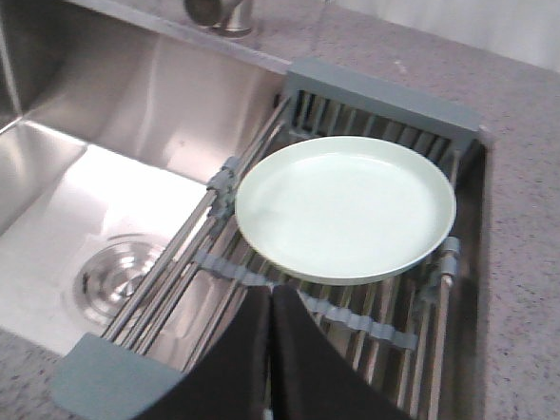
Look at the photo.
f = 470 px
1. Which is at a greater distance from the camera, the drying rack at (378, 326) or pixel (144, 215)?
pixel (144, 215)
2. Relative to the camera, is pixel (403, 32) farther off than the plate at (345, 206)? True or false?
True.
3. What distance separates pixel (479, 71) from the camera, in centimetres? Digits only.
53.4
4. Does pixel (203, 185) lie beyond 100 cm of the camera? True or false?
False.
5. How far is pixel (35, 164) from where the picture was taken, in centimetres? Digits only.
59.4
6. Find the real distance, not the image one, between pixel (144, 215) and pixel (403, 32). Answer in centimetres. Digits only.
38.5
